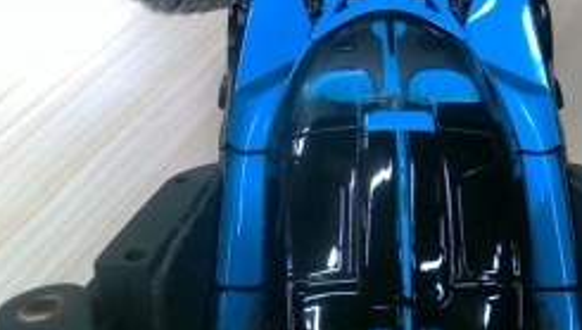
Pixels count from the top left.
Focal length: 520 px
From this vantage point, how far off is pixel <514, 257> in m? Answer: 0.072
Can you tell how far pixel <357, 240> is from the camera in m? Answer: 0.071
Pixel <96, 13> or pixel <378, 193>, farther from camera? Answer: pixel <96, 13>
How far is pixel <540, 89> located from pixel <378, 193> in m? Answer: 0.037
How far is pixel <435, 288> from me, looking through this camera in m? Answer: 0.068
